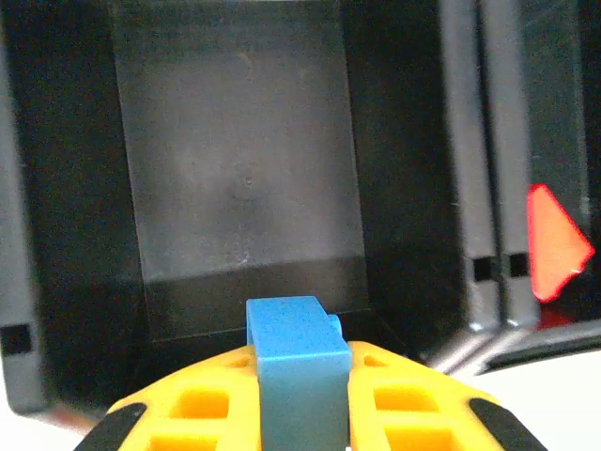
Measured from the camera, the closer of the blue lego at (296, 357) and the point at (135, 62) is the blue lego at (296, 357).
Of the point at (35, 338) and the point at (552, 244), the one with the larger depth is the point at (552, 244).
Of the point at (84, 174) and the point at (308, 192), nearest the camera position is the point at (84, 174).
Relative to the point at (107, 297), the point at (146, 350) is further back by 3.1 cm.
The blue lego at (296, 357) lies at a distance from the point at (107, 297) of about 7.9 cm.
